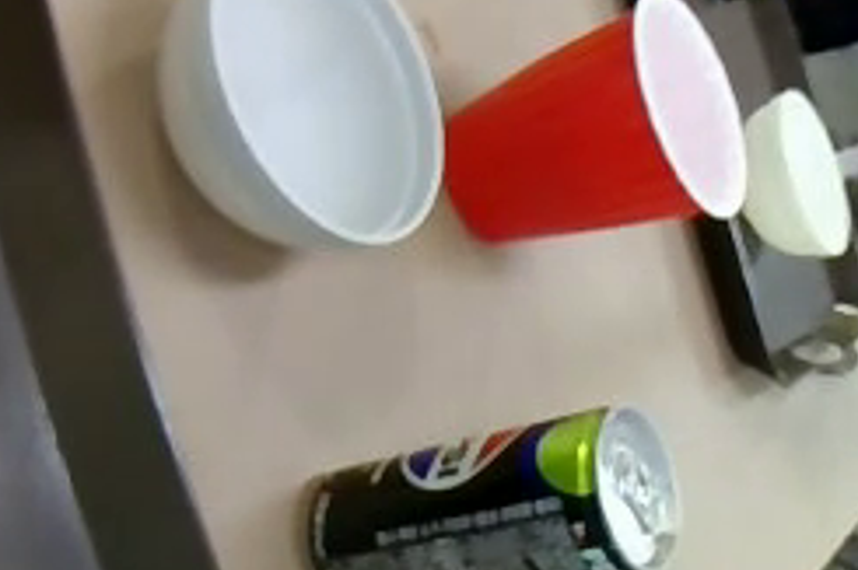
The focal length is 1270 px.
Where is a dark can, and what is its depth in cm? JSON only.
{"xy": [569, 501], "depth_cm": 37.5}
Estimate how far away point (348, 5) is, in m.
0.437
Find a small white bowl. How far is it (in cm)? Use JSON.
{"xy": [295, 82], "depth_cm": 43.4}
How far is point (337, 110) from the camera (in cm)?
44.6
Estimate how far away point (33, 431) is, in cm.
33.7
